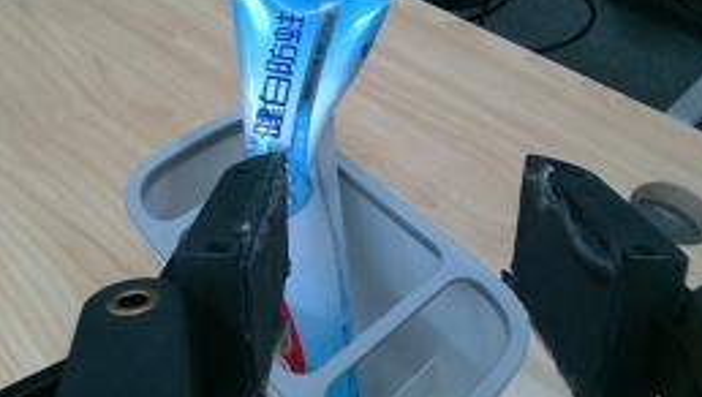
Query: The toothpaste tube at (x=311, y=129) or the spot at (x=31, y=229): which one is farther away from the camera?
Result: spot at (x=31, y=229)
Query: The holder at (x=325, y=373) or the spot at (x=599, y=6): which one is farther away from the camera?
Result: spot at (x=599, y=6)
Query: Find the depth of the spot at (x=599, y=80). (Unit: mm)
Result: 1435
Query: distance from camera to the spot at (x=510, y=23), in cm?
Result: 158.0
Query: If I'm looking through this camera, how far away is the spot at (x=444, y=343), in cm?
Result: 23.5
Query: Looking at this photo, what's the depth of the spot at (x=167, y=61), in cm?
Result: 44.9
